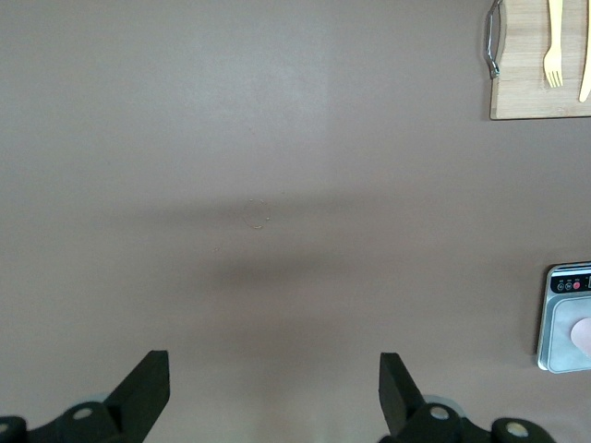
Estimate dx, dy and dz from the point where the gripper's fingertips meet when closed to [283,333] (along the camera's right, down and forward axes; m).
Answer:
(-0.015, 0.119, 0.433)

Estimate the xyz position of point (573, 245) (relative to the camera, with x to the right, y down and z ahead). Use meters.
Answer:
(0.476, 0.034, 0.613)

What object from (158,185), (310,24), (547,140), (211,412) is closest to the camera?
(310,24)

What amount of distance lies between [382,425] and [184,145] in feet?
1.988

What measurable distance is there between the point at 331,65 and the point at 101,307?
507 mm

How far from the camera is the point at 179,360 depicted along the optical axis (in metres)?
0.591

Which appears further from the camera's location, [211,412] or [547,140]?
[211,412]

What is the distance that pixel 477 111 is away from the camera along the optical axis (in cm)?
54.1

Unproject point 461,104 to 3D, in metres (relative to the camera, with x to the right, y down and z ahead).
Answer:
(0.245, -0.182, 0.536)

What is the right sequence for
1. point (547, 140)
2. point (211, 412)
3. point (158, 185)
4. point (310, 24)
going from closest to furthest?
point (310, 24) → point (158, 185) → point (547, 140) → point (211, 412)

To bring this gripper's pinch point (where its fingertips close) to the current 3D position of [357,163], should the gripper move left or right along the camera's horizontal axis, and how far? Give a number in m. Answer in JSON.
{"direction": "right", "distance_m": 0.100}

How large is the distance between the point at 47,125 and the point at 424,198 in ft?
1.831

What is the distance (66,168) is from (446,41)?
0.573m

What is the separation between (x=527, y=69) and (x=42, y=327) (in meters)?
0.837

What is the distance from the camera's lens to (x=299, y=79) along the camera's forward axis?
0.505 metres

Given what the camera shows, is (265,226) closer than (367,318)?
Yes

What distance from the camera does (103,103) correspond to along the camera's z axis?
0.487 m

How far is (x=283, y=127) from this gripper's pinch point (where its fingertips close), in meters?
0.409

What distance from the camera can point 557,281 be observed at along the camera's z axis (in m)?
0.604

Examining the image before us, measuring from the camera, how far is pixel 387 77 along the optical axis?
1.692ft

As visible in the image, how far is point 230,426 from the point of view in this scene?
0.632 meters

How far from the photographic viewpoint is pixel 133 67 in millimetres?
480

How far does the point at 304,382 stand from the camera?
62.5cm

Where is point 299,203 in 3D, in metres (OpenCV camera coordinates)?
(0.002, -0.034, 0.548)

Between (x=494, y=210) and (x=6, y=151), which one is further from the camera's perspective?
(x=494, y=210)

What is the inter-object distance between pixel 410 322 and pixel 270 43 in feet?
1.624

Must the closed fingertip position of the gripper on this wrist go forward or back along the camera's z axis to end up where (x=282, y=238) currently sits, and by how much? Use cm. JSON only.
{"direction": "forward", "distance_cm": 39.4}
